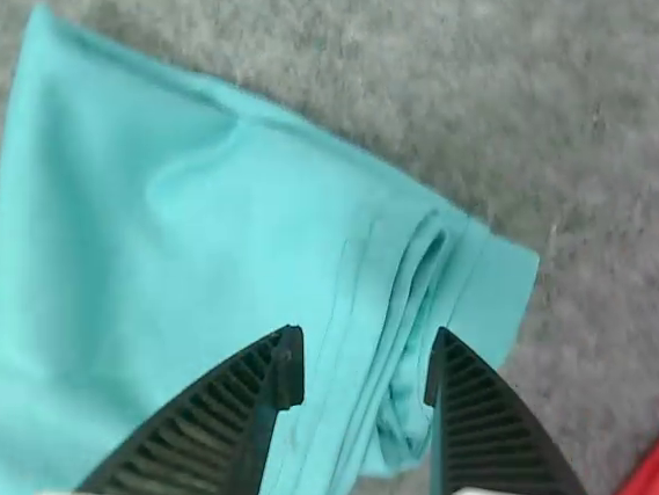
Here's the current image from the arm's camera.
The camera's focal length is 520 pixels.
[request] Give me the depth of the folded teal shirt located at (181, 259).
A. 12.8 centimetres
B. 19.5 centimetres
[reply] B.
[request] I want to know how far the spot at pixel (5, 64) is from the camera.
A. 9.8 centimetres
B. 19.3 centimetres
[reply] B.
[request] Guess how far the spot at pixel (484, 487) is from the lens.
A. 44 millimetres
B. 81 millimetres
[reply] B.
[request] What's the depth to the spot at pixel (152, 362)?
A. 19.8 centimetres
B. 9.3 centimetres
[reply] A.
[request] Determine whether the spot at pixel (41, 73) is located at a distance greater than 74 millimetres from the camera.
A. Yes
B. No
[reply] A.
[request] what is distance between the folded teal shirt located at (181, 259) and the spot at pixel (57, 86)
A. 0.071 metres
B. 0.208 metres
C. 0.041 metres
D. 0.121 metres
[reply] A.
